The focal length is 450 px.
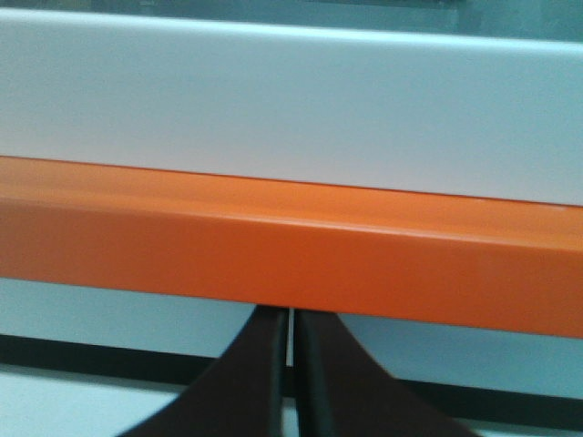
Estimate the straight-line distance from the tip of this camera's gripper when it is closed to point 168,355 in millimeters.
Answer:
78

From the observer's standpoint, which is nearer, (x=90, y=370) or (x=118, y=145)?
(x=118, y=145)

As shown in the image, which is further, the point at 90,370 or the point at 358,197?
the point at 90,370

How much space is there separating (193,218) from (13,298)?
4.52 inches

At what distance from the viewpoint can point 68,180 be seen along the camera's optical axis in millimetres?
110

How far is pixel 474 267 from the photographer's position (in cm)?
9.2

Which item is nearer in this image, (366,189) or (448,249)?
(448,249)

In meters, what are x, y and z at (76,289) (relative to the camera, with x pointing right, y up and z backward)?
(-0.080, -0.031, -0.168)

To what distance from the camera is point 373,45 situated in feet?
0.31

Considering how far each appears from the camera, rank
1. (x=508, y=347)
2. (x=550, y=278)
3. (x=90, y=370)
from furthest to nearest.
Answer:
(x=90, y=370) > (x=508, y=347) > (x=550, y=278)

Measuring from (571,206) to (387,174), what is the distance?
0.144ft

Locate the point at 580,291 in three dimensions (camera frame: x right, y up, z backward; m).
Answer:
(0.059, -0.018, -0.093)

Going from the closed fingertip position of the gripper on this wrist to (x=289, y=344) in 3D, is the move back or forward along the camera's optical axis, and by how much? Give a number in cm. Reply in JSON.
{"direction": "back", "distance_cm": 1.9}

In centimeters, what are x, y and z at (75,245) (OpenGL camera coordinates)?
(-4.9, -0.9, -10.2)

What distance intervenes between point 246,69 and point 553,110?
67 mm

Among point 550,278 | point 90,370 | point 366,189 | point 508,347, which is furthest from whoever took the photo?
point 90,370

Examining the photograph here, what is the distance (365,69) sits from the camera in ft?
0.32

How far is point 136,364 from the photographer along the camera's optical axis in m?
0.18

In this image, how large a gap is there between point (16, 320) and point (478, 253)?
0.17m

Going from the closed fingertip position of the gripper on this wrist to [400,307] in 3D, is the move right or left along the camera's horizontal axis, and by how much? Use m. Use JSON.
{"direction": "right", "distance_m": 0.023}

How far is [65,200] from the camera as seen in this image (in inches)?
3.98

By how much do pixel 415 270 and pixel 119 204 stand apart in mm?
65

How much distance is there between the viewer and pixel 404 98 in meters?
0.10

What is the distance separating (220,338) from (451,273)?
10.4cm

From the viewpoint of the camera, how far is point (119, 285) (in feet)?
0.34

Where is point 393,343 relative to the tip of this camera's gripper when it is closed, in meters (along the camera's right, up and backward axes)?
(0.036, -0.019, -0.039)

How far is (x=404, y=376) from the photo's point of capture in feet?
0.54
